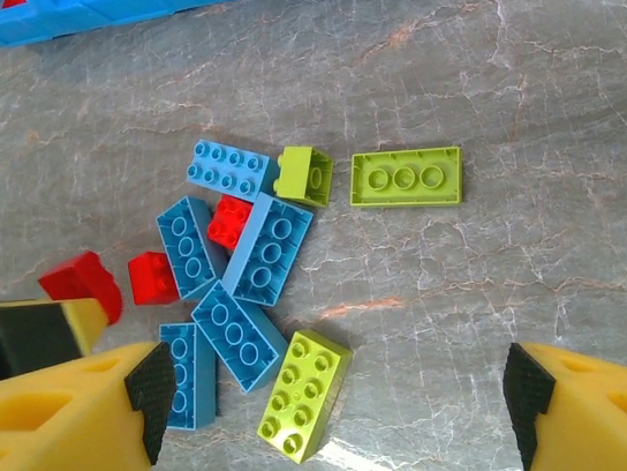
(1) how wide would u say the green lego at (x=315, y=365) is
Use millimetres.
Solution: Roughly 35 millimeters.
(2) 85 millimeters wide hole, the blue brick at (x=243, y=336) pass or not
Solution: yes
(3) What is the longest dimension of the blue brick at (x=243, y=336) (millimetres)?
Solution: Approximately 68 millimeters.
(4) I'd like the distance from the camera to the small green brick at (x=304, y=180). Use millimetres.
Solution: 264 millimeters.
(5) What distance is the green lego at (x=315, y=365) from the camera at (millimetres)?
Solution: The green lego at (x=315, y=365) sits about 250 millimeters away.
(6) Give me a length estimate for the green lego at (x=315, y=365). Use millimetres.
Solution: I'd guess 65 millimeters.
